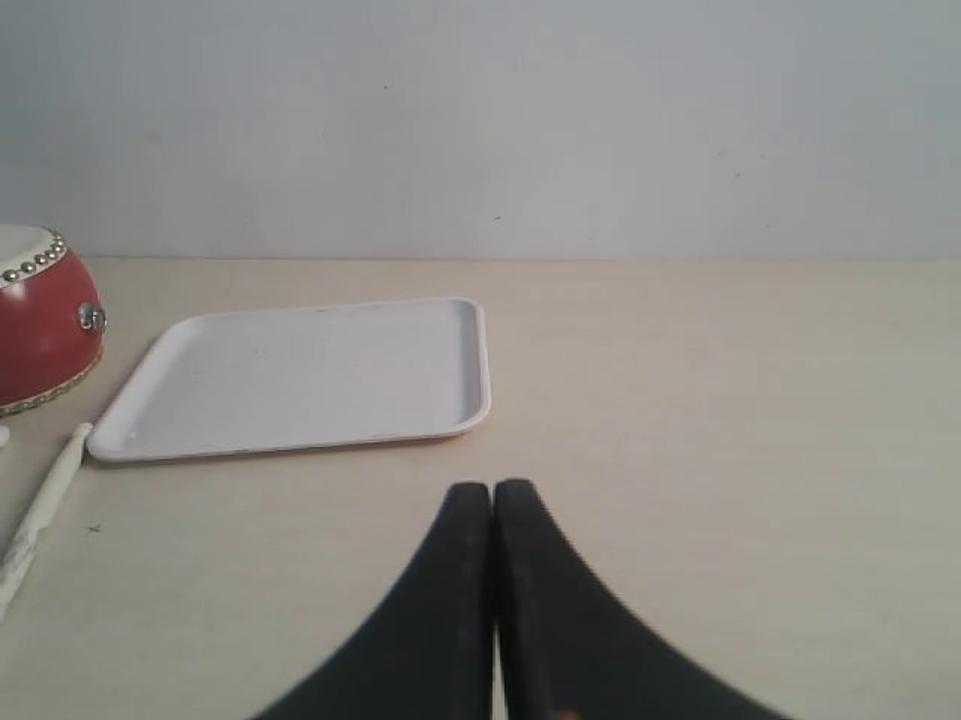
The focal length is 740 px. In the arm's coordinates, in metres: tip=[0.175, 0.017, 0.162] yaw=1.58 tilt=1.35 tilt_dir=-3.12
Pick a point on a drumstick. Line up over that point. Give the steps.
Drumstick: pixel (27, 536)
Spot straight below the gripper: below the picture
Offset right in the picture: about -0.262 m
Offset up in the picture: about 0.208 m
Picture right, in the arm's axes = (cos(yaw), sin(yaw)) = (cos(1.58), sin(1.58)) = (-0.009, 1.000)
Picture up, in the arm's axes = (-sin(yaw), cos(yaw)) = (-1.000, -0.009)
Move = offset right * picture right + offset up * picture up = -0.262 * (-0.009, 1.000) + 0.208 * (-1.000, -0.009) = (-0.206, -0.264) m
New position = tip + move = (0.175, 0.017) + (-0.206, -0.264) = (-0.031, -0.247) m
Distance to move = sqrt((-0.206)^2 + (-0.264)^2) = 0.335 m
Lined up already (within 0.02 m)? 0.335 >= 0.02, so no
